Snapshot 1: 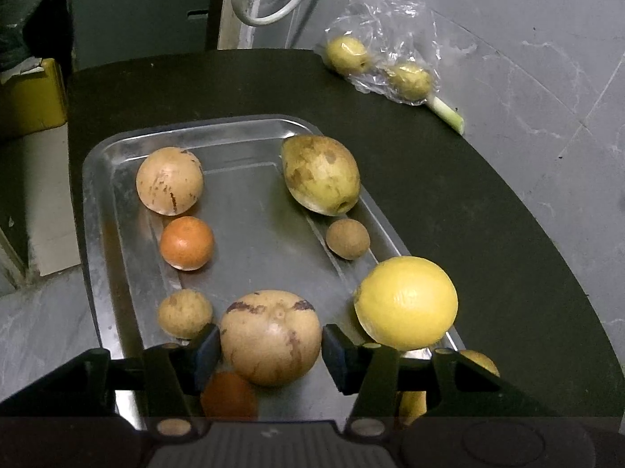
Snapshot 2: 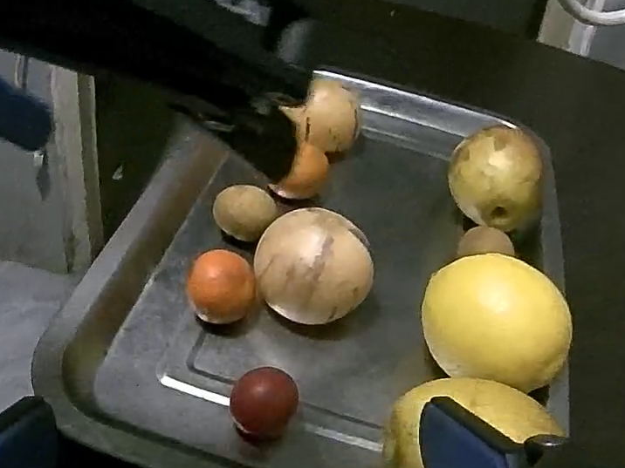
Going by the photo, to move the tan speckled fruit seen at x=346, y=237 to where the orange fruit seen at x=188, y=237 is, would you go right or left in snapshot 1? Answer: Left.
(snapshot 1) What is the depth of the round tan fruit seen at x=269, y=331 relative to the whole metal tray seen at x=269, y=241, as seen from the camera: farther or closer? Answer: Closer.
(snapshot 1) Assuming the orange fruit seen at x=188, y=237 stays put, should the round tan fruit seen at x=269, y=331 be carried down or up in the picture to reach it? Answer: Up.
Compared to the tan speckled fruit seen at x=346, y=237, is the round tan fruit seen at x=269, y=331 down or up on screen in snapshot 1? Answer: Down.
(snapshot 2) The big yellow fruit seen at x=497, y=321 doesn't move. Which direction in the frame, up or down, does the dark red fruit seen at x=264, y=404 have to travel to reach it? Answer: Up.
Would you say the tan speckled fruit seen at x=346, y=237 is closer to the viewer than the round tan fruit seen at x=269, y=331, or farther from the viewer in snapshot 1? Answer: Farther.
